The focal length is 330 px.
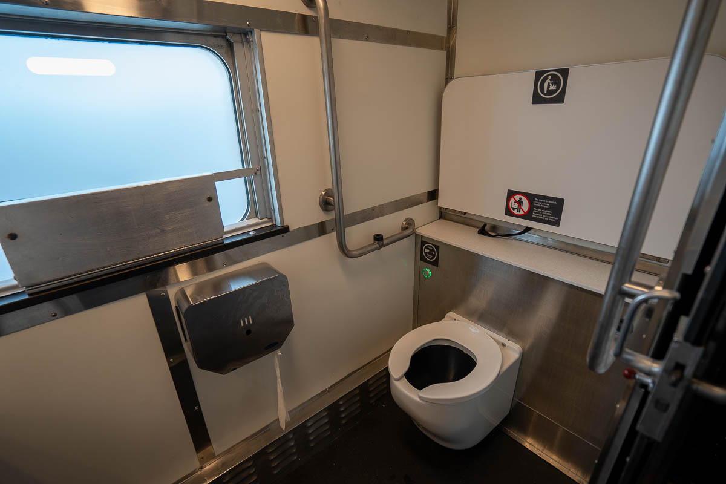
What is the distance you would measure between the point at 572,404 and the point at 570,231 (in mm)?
682

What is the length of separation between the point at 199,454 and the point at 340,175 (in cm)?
118

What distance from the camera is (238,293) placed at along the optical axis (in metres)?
1.04

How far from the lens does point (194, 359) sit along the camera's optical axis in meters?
1.08

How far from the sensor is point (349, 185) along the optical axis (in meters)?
1.39

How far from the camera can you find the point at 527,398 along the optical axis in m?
1.47

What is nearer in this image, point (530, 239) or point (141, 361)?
point (141, 361)

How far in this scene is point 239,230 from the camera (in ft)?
3.86

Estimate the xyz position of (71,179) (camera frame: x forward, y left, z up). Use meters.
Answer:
(0.90, 0.78, 0.17)

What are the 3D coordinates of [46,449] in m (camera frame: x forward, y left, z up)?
(0.94, 0.89, -0.59)

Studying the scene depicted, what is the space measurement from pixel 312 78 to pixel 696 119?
1170 mm

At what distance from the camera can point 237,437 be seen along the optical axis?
1349 millimetres

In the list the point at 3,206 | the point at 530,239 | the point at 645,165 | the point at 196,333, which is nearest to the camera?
the point at 645,165

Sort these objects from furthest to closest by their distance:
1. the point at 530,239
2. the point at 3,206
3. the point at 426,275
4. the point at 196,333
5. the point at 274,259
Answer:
the point at 426,275, the point at 530,239, the point at 274,259, the point at 196,333, the point at 3,206

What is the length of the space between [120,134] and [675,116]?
124 cm

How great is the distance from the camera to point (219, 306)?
1.02m

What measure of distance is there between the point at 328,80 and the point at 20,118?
81 cm

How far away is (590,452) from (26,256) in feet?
6.33

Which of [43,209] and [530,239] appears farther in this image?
[530,239]

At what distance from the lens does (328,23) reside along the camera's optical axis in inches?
41.8

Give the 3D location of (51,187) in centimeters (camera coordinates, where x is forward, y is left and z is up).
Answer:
(88, 82, 14)

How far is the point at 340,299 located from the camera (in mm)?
1523

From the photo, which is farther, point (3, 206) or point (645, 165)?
point (3, 206)
